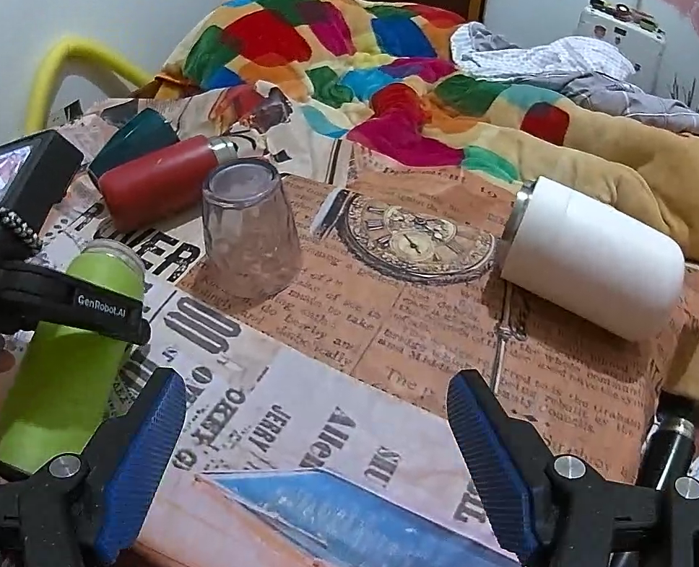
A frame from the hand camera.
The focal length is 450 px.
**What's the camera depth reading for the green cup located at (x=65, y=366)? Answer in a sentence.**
The green cup located at (x=65, y=366) sits about 199 mm away.

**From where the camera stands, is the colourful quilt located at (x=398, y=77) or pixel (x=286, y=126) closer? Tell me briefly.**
Pixel (x=286, y=126), by the look of it.

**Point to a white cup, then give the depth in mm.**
(x=593, y=257), 271 mm

